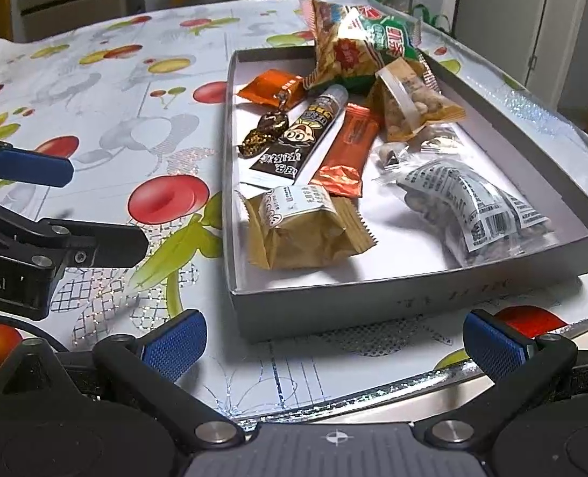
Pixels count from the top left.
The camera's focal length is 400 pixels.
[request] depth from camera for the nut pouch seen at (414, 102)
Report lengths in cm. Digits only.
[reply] 27.1
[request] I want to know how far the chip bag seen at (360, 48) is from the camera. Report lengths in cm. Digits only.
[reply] 29.9
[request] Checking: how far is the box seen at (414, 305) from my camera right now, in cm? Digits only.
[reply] 16.5
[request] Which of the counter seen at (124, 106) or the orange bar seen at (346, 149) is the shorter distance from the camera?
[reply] orange bar
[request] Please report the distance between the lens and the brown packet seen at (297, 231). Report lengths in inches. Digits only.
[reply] 7.2
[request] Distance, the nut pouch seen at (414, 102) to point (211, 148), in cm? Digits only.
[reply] 15.6
